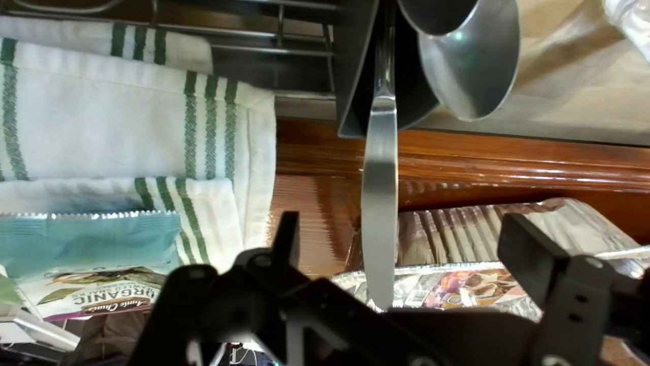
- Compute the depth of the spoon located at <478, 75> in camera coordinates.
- 14.5 centimeters
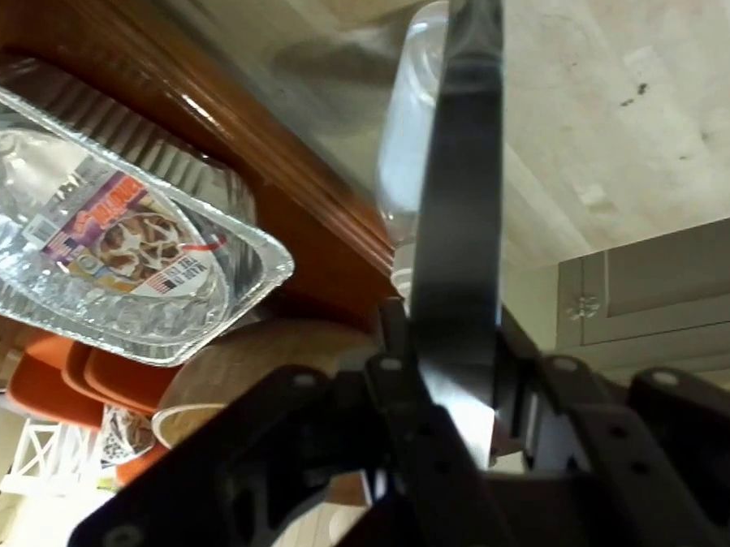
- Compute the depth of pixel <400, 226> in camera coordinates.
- 38.5 centimeters
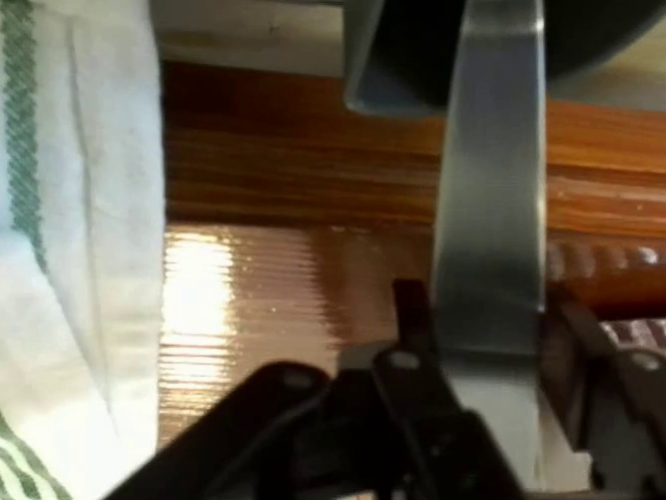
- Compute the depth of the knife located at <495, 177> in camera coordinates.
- 14.6 centimeters
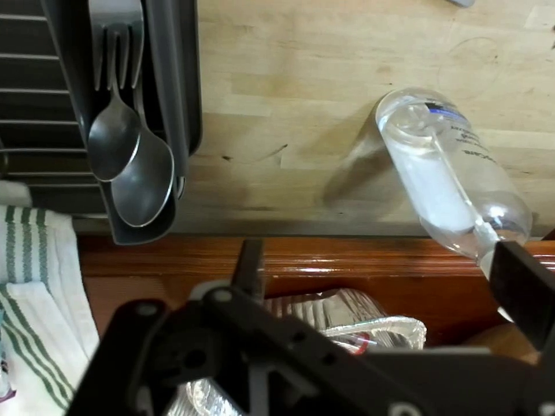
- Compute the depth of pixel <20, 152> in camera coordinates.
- 40.7 centimeters
